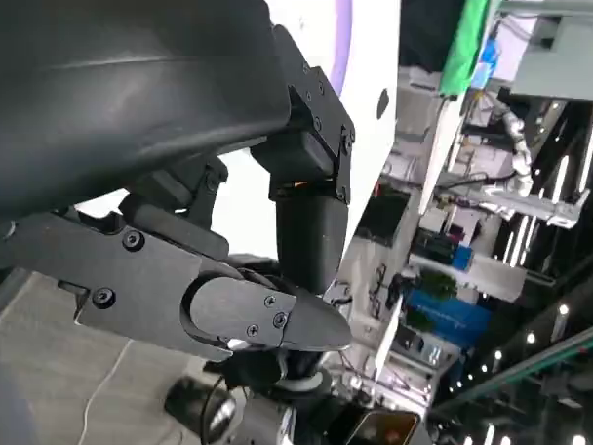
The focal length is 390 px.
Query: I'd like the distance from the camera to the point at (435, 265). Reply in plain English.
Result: Measured from the camera, the point at (435, 265) is 5.29 m away.
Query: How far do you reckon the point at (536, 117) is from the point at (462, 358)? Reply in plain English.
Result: Straight-line distance, the point at (536, 117) to the point at (462, 358): 3.66 m.
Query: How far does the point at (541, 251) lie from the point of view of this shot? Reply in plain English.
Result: The photo places the point at (541, 251) at a depth of 4.84 m.
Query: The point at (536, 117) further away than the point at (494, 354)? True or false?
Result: False.
